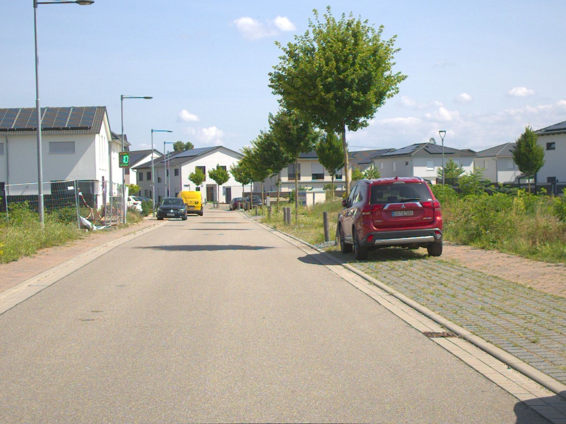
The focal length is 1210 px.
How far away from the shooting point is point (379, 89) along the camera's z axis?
30.7 metres

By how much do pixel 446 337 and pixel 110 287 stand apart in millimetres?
7502

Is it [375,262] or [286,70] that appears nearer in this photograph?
[375,262]

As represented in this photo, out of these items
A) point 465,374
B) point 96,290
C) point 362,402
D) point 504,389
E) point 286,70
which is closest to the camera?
point 362,402

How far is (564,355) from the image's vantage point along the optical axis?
10969 mm

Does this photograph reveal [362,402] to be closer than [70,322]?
Yes

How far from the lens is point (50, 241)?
28897 millimetres

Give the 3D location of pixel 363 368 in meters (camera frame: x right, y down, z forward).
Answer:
(0.69, 1.34, 10.43)

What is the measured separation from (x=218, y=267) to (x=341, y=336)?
10992 mm

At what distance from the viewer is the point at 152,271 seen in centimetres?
2222

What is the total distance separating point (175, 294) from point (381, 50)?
14.5 meters

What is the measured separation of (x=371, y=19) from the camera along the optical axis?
99.4 ft

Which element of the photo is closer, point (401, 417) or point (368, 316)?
point (401, 417)

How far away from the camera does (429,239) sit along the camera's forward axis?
24.2 metres

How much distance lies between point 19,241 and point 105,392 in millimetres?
17029

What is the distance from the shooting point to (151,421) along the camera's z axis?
26.2 feet

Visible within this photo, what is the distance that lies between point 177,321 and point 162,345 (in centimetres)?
212

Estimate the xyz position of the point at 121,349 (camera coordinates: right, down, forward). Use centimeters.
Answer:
(-154, 130, 1154)

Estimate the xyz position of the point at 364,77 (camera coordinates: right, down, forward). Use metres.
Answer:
(2.04, -3.34, 30.15)

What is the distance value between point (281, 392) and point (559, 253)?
14.2m

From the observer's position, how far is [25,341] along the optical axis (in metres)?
12.2

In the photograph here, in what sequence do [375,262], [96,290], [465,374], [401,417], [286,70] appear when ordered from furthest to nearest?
1. [286,70]
2. [375,262]
3. [96,290]
4. [465,374]
5. [401,417]

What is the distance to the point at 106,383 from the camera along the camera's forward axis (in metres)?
9.52
